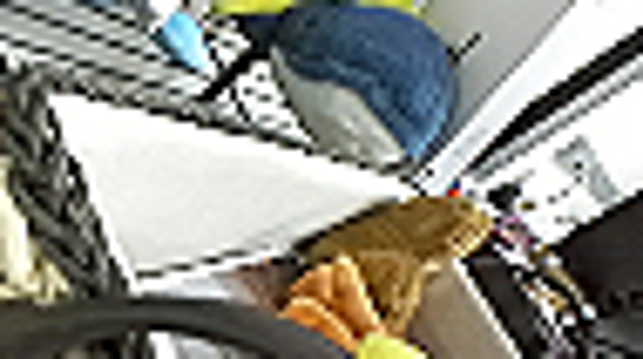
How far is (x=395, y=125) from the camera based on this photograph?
53.6 centimetres

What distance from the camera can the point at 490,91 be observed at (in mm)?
554

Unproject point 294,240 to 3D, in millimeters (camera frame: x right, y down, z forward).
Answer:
(-20, 44, 436)

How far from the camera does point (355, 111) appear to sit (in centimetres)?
54.3

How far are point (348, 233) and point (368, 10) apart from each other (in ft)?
0.74

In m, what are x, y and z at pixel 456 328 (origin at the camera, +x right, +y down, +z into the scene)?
(0.095, 0.106, 0.428)

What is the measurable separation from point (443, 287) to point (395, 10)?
268mm

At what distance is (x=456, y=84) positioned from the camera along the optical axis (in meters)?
0.57

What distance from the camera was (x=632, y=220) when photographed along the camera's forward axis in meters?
1.92

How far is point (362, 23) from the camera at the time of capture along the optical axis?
551 mm

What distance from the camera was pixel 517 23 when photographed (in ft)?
1.79

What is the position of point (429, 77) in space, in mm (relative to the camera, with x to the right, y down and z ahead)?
(91, -85, 537)

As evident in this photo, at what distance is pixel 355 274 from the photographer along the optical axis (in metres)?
0.38

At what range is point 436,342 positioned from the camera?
16.93 inches

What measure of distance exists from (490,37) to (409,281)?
274 mm
